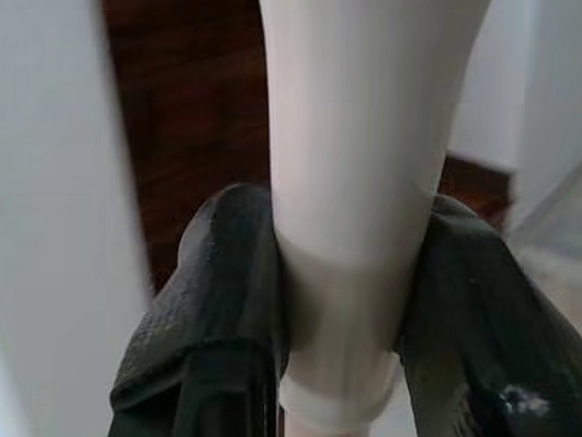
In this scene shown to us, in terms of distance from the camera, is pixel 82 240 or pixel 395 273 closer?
pixel 395 273

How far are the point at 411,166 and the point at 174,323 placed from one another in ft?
0.102

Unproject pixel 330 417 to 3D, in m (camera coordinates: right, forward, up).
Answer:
(0.007, 0.106, -0.034)

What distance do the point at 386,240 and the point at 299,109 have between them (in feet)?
0.068

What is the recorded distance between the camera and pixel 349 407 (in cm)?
10.2

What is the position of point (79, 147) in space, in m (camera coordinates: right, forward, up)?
(-0.164, 0.457, 0.056)

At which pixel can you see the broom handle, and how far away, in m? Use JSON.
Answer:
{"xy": [357, 113], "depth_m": 0.061}

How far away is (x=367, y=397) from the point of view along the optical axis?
3.96 inches

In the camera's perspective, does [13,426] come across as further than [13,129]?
Yes

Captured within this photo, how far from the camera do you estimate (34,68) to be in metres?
0.412

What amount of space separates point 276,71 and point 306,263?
0.026 meters

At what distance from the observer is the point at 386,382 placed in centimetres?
10.1

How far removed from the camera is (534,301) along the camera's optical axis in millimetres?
66

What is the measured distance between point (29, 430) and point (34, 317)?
0.110 meters

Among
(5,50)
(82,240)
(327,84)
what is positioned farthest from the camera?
(82,240)

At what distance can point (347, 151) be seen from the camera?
6.4cm

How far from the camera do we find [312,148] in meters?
0.066

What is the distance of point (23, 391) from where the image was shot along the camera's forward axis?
0.506 metres
